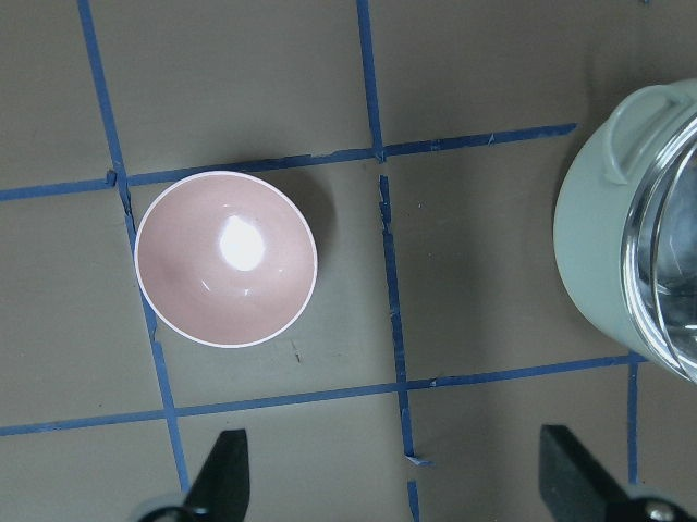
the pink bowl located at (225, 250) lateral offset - 5.1 inches left.
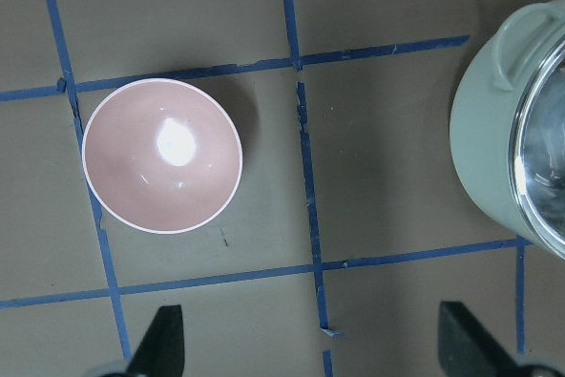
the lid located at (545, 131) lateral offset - 10.1 inches right.
